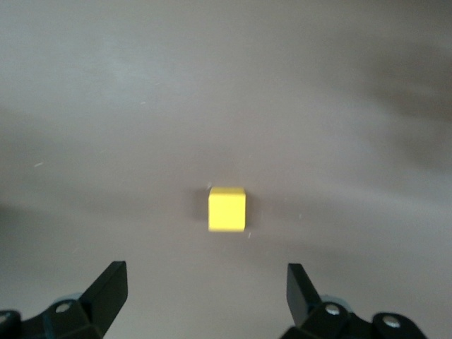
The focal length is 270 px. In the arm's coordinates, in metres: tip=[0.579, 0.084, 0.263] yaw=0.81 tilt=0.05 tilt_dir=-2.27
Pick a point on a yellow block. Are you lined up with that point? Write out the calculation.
Yellow block: pixel (227, 209)
Going straight down, the gripper lands at: (225, 196)
Offset right in the image ~ 0.002 m
Offset up in the image ~ -0.018 m
Image right, in the arm's axes = (cos(yaw), sin(yaw)) = (cos(0.81), sin(0.81)) = (0.689, 0.724)
Image up, in the arm's axes = (-sin(yaw), cos(yaw)) = (-0.724, 0.689)
Move = offset right * image right + offset up * image up = 0.002 * (0.689, 0.724) + (-0.018) * (-0.724, 0.689) = (0.014, -0.011) m
New position = tip + move = (0.579, 0.084) + (0.014, -0.011) = (0.593, 0.073) m
Length of the move = sqrt(0.014**2 + (-0.011)**2) = 0.018 m
Lined up (within 0.02 m)? 0.018 < 0.02, so yes
